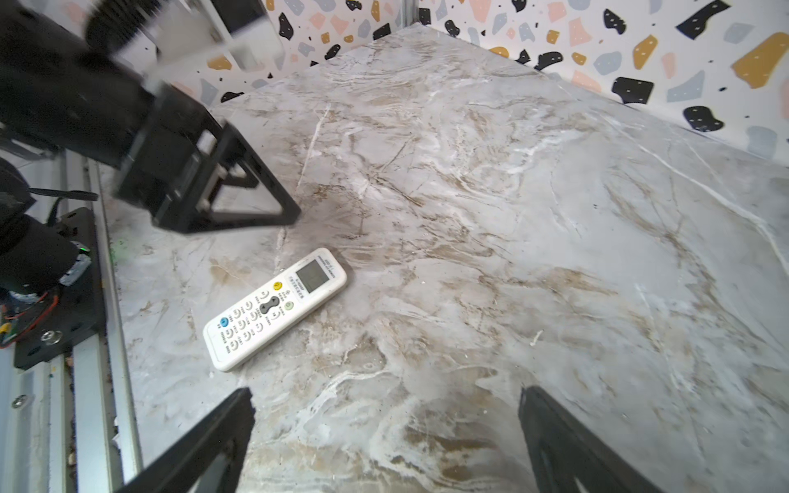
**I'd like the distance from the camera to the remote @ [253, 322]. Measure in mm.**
253 mm.

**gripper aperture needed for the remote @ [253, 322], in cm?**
4.9 cm.

